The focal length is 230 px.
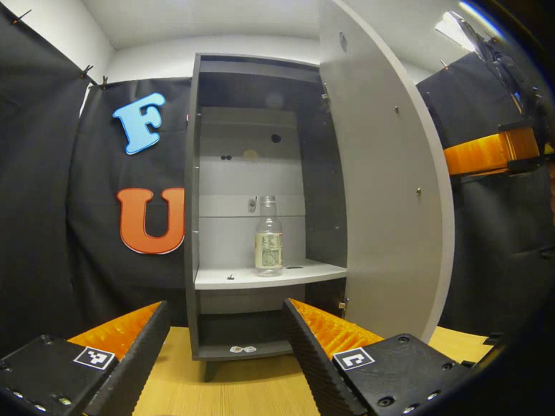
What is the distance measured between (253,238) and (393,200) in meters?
0.458

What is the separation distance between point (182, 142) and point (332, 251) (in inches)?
30.66

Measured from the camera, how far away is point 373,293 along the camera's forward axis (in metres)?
0.395

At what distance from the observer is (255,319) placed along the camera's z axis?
2.133 ft

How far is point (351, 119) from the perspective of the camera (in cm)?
46.5

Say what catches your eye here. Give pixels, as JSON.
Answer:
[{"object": "wood-grain table", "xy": [241, 394]}, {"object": "clear plastic bottle", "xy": [268, 236]}]

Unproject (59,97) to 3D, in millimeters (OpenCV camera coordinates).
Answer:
(-941, -581, 546)

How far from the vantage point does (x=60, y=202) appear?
642mm

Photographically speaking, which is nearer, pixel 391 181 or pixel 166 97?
pixel 391 181

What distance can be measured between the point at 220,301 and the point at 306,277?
14.60 inches

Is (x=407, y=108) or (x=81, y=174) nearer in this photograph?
(x=407, y=108)

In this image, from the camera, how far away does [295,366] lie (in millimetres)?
521

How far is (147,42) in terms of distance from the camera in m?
1.376

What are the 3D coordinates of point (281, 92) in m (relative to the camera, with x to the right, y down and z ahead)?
(0.027, -0.401, 0.628)

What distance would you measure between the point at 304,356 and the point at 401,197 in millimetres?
334

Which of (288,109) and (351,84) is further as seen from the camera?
(288,109)

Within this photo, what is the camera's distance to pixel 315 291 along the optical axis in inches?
25.55

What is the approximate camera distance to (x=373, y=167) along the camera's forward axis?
0.419m
